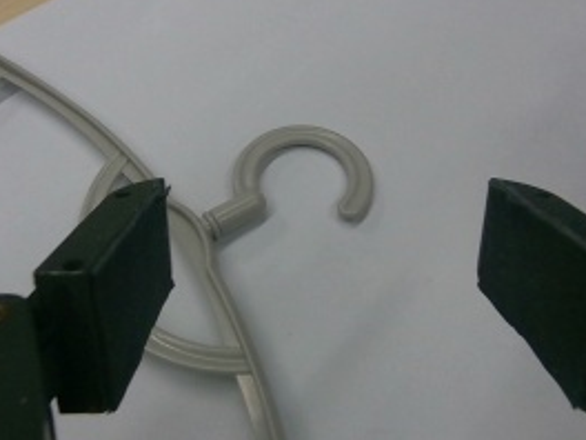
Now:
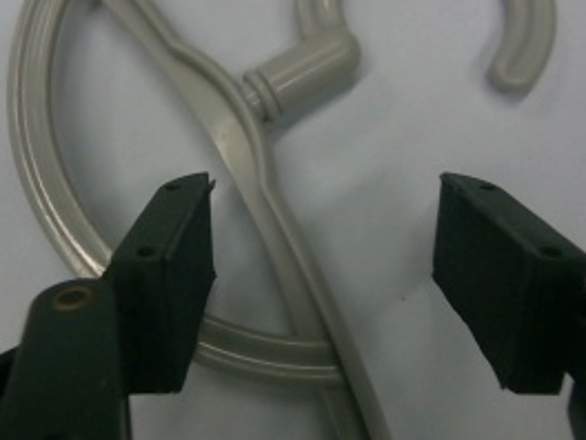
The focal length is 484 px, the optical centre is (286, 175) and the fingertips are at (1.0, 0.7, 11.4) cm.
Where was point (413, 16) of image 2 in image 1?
[298, 185]
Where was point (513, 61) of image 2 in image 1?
[350, 200]
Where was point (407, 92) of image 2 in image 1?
[294, 223]
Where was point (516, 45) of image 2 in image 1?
[351, 192]
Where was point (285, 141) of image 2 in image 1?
[224, 251]
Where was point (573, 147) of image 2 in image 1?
[390, 248]
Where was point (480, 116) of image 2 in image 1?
[335, 234]
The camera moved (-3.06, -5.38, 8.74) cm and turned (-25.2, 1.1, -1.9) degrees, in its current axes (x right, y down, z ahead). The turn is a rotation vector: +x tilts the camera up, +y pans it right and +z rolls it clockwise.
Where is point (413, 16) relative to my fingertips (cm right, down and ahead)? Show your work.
Same point in image 1: (298, 185)
Lens distortion: small
Without the rotation = (298, 185) rotated by (25.2, -1.1, 1.9) degrees = (293, -40)
Shift in x = 293 - 413 = -120 px
Pixels from centre = 293 - 286 = 7 px
Depth = (focal length * move right - pixels from centre * move ahead) / shift = (484 * (-3.06) - 7 * 8.74) / (-120) = (-1481.04 - 61.18) / (-120) = -1542.22 / (-120) = 12.9 cm
Right of the camera = (x - centre x) * depth / focal length = (413 - 286) * 12.9 / 484 = 3.4 cm
Down from the camera = (y - centre y) * depth / focal length = (16 - 175) * 12.9 / 484 = -4.2 cm
Offset = (right, down, depth) - fingertips = (3.4, -4.2, 12.9) - (1.0, 0.7, 11.4) = (2.4, -4.9, 1.5) cm
Would closing now pinch that exact spot? no
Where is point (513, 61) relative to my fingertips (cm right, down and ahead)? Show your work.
Same point in image 1: (350, 200)
Lens distortion: small
Without the rotation = (350, 200) rotated by (25.2, -1.1, 1.9) degrees = (348, -20)
Shift in x = 348 - 513 = -165 px
Pixels from centre = 348 - 286 = 62 px
Depth = (focal length * move right - pixels from centre * move ahead) / shift = (484 * (-3.06) - 62 * 8.74) / (-165) = (-1481.04 - 541.88) / (-165) = -2022.92 / (-165) = 12.3 cm
Right of the camera = (x - centre x) * depth / focal length = (513 - 286) * 12.3 / 484 = 5.8 cm
Down from the camera = (y - centre y) * depth / focal length = (61 - 175) * 12.3 / 484 = -2.9 cm
Offset = (right, down, depth) - fingertips = (5.8, -2.9, 12.3) - (1.0, 0.7, 11.4) = (4.8, -3.6, 0.9) cm
Would closing now pinch that exact spot? no
